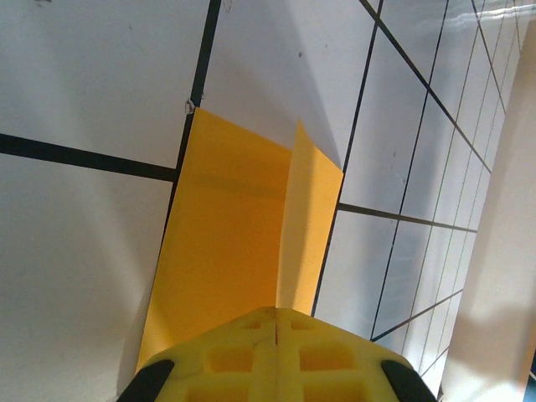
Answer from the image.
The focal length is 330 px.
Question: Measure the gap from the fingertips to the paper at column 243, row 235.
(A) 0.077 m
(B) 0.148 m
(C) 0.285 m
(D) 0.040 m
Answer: (D) 0.040 m

